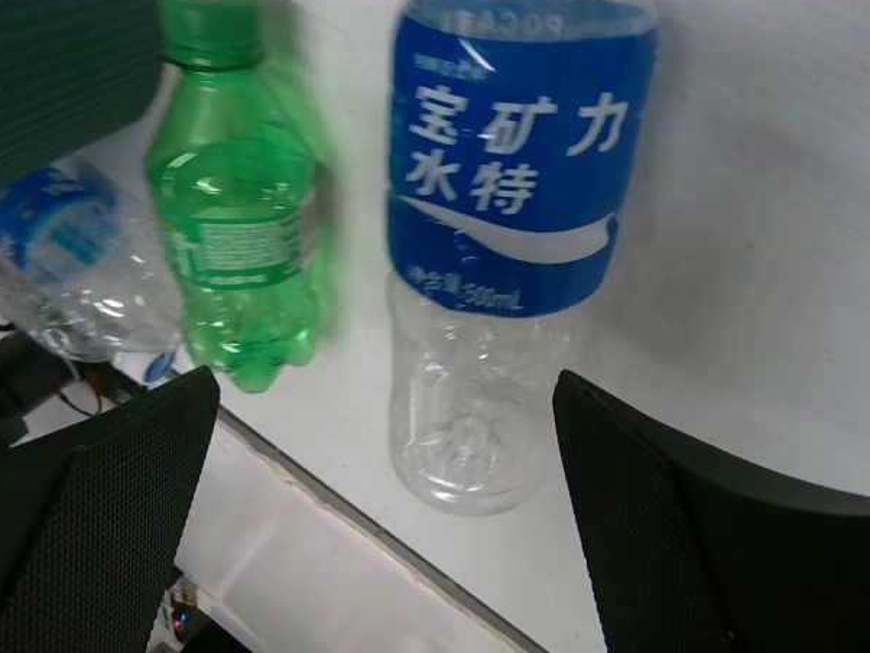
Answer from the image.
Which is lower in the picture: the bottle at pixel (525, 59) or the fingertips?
the fingertips
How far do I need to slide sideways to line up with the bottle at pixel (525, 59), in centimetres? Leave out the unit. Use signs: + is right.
3.0
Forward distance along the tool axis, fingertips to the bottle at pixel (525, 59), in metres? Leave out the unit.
0.032
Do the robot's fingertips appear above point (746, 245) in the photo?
no
